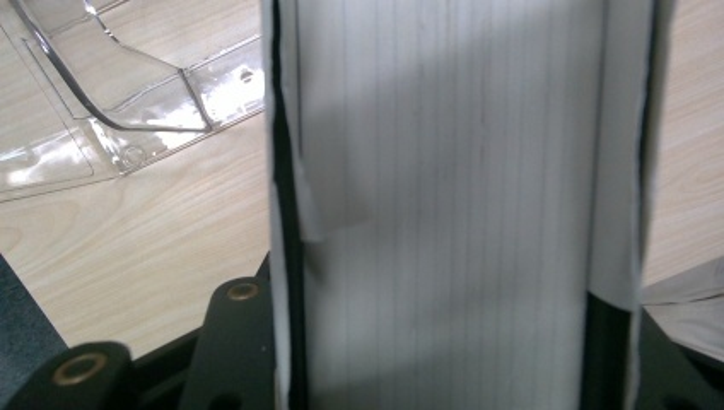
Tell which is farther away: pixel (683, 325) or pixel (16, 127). Pixel (683, 325).
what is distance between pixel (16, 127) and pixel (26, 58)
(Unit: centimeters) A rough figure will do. About 5 centimetres.
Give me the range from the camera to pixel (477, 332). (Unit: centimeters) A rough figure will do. About 6 centimetres.
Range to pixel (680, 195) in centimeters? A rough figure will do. About 30 centimetres.
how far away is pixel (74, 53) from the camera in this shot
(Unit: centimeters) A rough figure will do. About 25 centimetres.
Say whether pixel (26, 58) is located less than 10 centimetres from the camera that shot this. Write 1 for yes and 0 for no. 0
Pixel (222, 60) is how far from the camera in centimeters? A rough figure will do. About 25 centimetres.
